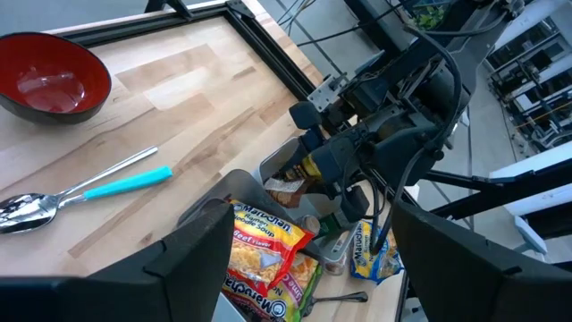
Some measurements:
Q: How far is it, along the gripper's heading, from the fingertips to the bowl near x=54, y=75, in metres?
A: About 0.277 m.
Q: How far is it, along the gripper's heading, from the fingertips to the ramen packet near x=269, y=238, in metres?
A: About 0.230 m.
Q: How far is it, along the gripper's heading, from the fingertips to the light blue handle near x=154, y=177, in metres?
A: About 0.269 m.
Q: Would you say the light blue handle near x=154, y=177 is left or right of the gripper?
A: Left.
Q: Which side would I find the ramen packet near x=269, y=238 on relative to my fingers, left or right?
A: Left.
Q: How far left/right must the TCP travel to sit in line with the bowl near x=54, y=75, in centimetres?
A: Left by 30.4 cm.
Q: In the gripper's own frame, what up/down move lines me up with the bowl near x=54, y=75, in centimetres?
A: Up by 3.7 cm.
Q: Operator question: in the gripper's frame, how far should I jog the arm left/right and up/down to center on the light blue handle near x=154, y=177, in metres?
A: Left by 0.196 m, down by 0.098 m.
